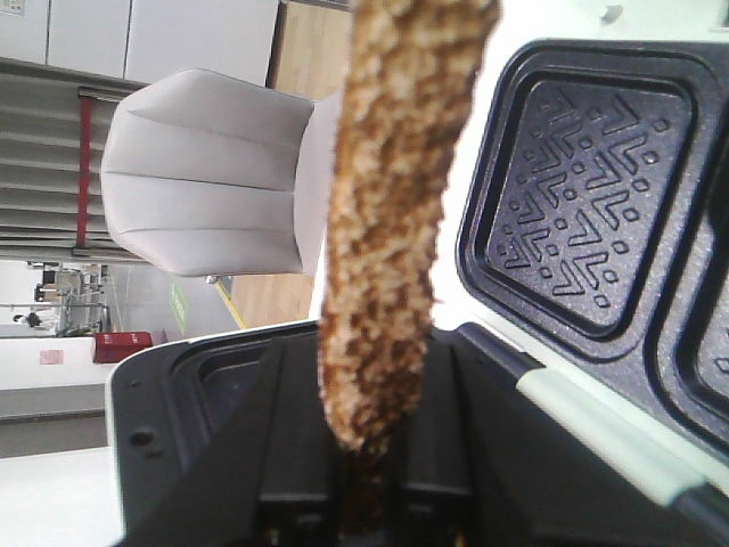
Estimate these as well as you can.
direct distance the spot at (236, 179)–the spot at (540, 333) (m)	1.269
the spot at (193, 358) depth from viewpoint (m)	0.255
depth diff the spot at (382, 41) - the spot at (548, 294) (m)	-0.202
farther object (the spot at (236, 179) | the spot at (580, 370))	spot at (236, 179)
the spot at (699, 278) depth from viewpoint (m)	0.206
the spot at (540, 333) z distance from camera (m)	0.269
